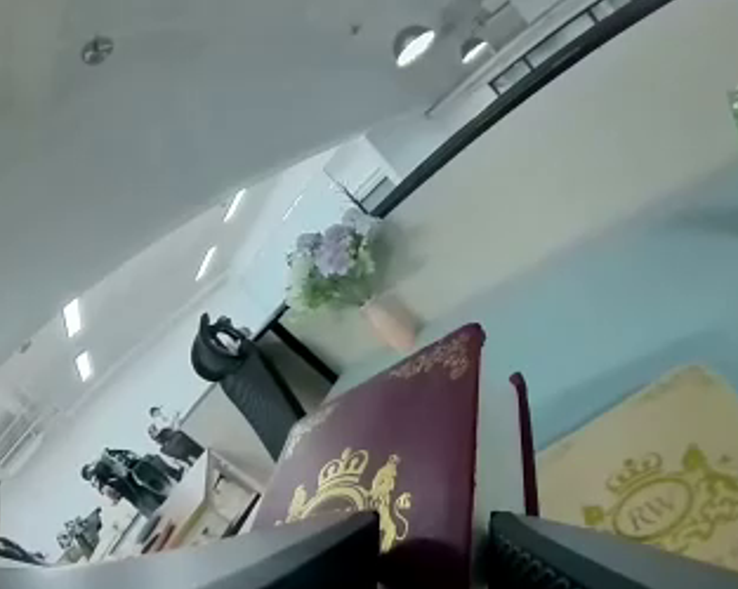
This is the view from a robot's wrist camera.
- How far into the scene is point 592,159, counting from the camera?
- 45 cm.
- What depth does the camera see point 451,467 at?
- 10 cm.
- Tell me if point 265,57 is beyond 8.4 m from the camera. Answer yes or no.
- No.
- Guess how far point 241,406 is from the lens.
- 120 cm.
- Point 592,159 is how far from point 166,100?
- 348 cm.
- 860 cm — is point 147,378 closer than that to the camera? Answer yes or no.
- Yes.
